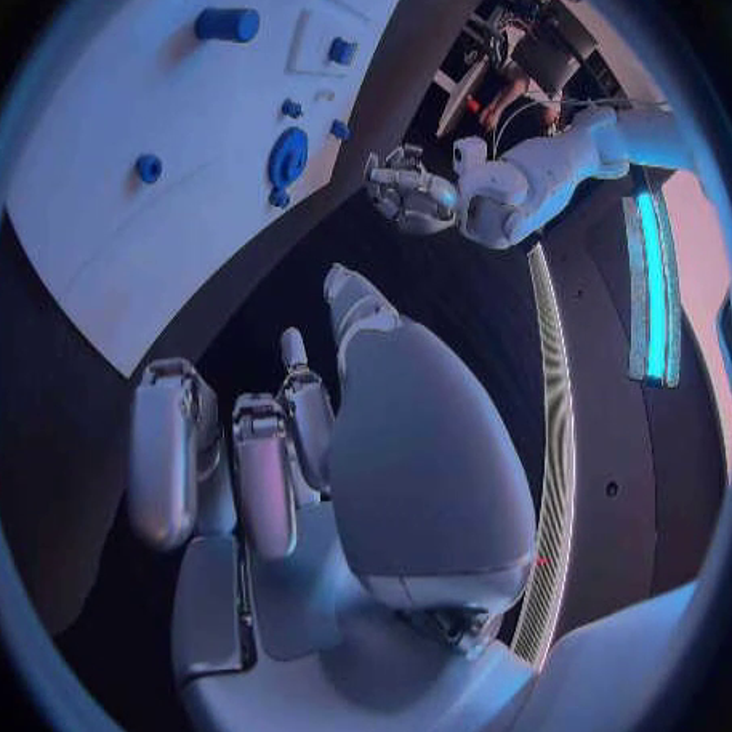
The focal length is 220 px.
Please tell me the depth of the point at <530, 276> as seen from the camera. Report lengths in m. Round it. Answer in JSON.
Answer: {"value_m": 1.9}
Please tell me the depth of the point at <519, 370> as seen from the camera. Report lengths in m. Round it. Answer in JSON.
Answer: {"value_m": 1.2}
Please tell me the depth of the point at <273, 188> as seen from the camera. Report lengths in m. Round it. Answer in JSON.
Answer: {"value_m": 0.2}
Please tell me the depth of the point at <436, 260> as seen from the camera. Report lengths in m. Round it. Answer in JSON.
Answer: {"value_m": 1.2}
